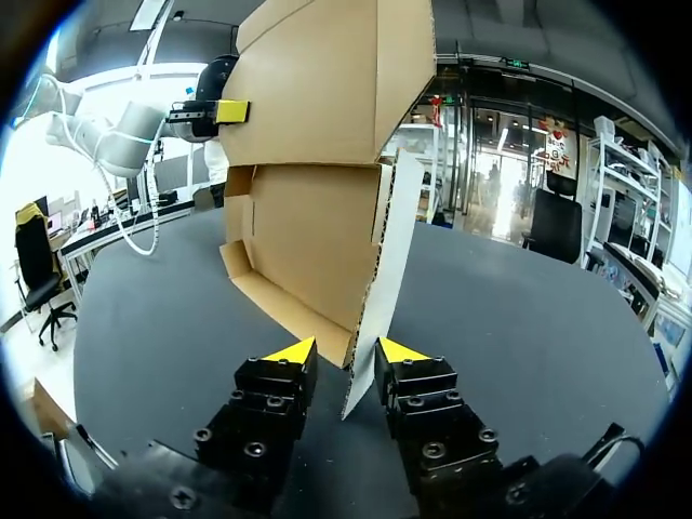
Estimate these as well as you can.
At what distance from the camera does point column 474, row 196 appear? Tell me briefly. Seen from the camera, point column 474, row 196 lies at a depth of 363.7 centimetres.
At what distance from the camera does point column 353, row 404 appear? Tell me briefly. Seen from the camera, point column 353, row 404 lies at a depth of 11.7 centimetres.
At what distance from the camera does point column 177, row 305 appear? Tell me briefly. Seen from the camera, point column 177, row 305 lies at a depth of 20.1 centimetres.
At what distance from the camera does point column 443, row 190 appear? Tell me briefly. Seen from the camera, point column 443, row 190 lies at a depth of 245.1 centimetres.
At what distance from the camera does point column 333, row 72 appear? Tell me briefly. Seen from the camera, point column 333, row 72 lies at a depth of 10.2 centimetres.
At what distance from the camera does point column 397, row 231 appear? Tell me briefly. Seen from the camera, point column 397, row 231 lies at a depth of 9.5 centimetres.
